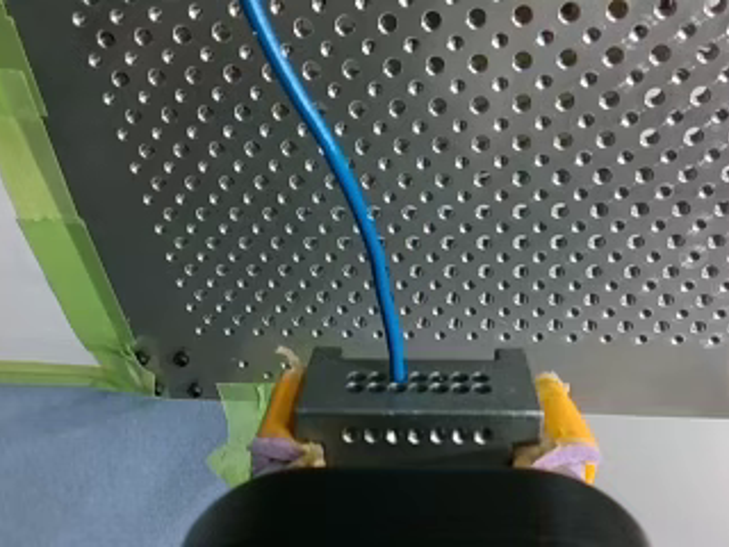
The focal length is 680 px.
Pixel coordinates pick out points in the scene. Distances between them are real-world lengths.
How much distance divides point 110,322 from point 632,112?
35.2 cm

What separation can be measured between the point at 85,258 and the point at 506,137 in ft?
0.890

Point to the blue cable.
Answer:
(363, 217)

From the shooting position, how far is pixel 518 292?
39.9 cm

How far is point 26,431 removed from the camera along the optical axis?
1.999 ft

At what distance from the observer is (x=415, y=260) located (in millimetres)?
394

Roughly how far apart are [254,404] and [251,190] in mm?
182

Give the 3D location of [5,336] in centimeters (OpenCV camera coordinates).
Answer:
(-25.6, 4.5, 51.0)

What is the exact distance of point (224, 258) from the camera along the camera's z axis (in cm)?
42.0

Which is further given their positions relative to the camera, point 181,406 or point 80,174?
point 181,406

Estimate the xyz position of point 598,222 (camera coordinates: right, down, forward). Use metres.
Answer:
(0.123, -0.027, 0.357)

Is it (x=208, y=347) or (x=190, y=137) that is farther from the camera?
(x=208, y=347)

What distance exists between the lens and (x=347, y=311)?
42.7cm

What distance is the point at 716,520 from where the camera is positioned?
1.625 feet

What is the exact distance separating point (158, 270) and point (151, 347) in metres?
0.073

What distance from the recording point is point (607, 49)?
0.303m

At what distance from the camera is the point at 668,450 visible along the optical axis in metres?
0.457

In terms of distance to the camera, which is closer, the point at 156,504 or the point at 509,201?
the point at 509,201

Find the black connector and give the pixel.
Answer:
[415, 393]
